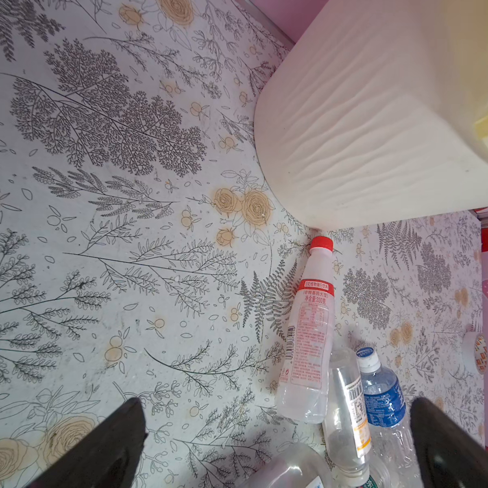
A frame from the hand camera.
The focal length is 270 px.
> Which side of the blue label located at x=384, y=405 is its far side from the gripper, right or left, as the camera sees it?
right
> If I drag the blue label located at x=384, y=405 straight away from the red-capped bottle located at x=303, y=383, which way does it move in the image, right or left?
right
